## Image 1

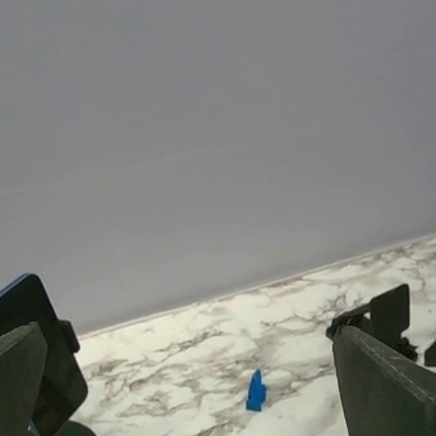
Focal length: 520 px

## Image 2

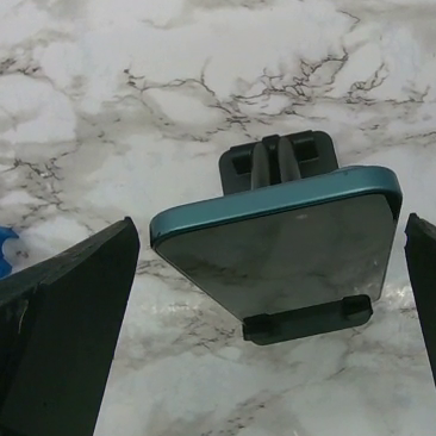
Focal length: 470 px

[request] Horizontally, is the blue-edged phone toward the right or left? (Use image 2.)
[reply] Right.
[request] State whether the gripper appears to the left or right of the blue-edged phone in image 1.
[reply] Right.
